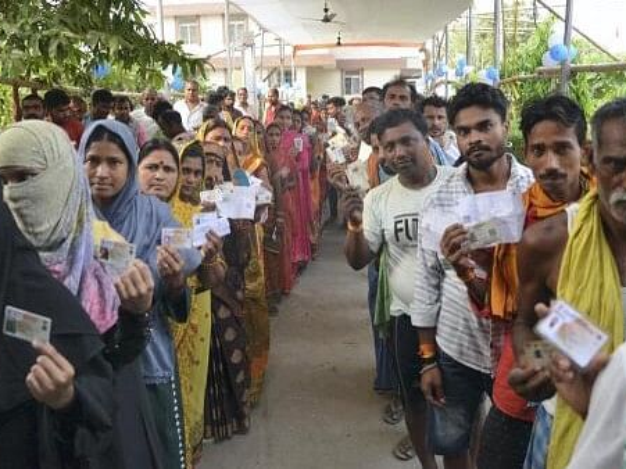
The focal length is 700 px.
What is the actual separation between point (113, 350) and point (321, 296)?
5.12m

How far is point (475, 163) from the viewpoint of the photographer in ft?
8.81

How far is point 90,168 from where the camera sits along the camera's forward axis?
2507mm

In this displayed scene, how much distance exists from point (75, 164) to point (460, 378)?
5.30ft

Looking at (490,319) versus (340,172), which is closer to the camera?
(490,319)

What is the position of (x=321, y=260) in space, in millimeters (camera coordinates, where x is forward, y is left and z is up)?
(8898, -107, -326)

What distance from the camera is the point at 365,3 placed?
1162cm

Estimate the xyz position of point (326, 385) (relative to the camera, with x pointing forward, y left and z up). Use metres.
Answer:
(4.91, -0.10, -1.05)

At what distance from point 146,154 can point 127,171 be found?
0.72 m

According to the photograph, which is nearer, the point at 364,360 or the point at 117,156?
the point at 117,156

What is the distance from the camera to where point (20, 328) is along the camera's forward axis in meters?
1.57

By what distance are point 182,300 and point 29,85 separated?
3.30 m

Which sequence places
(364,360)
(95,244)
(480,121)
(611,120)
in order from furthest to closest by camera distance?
(364,360)
(480,121)
(95,244)
(611,120)

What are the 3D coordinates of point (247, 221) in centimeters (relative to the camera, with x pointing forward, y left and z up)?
(438, 41, 8)

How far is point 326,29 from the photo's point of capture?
1615 cm

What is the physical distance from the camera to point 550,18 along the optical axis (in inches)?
399

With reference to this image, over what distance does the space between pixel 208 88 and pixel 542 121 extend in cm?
1391

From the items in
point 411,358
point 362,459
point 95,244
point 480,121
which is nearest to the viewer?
point 95,244

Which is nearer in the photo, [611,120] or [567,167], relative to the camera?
[611,120]

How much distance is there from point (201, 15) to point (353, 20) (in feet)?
71.5

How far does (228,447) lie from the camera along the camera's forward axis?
13.3ft

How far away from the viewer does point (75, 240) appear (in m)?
2.02

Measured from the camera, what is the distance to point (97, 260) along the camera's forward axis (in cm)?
209
